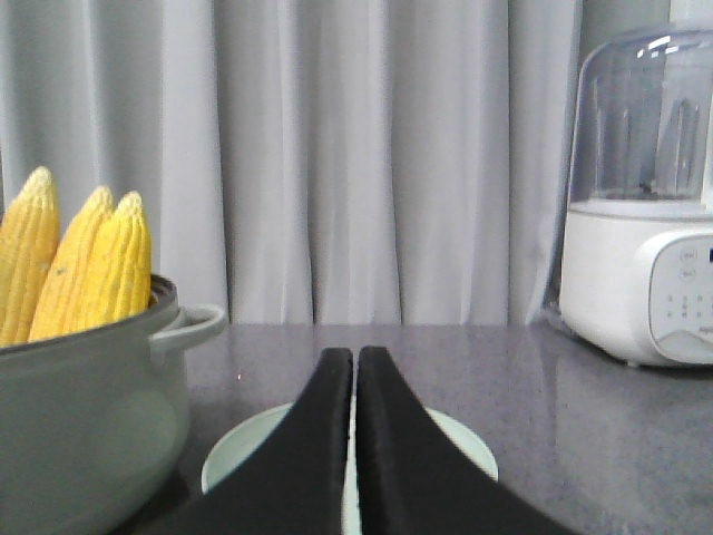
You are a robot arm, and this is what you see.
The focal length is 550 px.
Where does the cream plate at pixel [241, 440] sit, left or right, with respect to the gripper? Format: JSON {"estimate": "left"}
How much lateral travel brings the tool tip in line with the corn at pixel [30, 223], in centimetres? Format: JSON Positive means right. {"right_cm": -25.0}
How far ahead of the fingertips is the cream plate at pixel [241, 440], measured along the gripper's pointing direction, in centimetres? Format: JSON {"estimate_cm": 23.2}
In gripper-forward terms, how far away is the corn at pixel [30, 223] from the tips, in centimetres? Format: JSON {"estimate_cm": 31.1}
